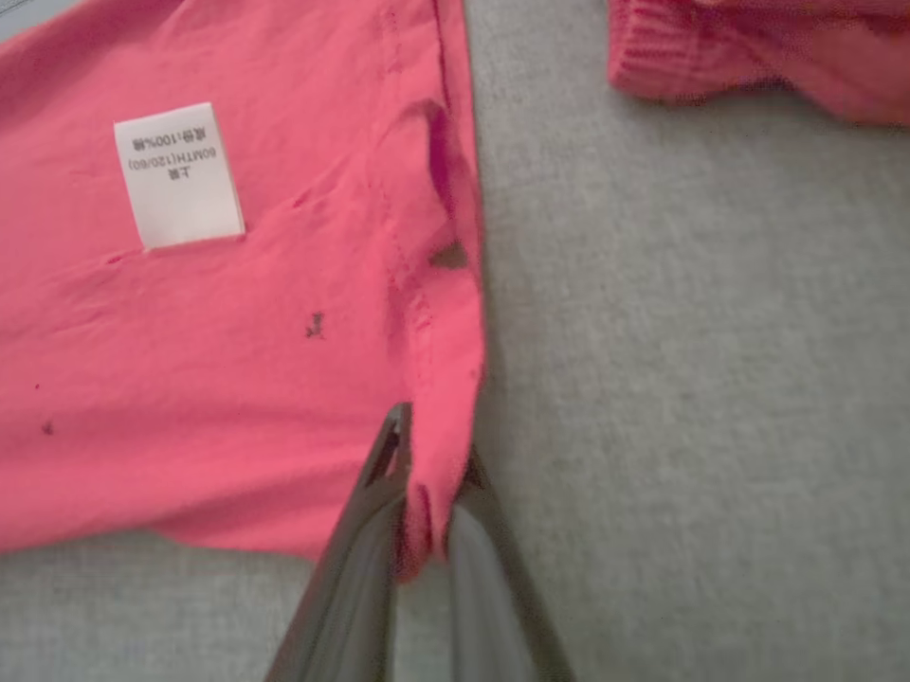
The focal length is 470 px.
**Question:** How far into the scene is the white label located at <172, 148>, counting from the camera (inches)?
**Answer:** about 4.5 in

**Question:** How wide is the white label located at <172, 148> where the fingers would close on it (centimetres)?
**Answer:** about 2.6 cm

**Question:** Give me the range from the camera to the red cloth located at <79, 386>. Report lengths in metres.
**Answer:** about 0.119 m

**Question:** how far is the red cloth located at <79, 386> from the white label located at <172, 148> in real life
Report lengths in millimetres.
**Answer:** about 65 mm

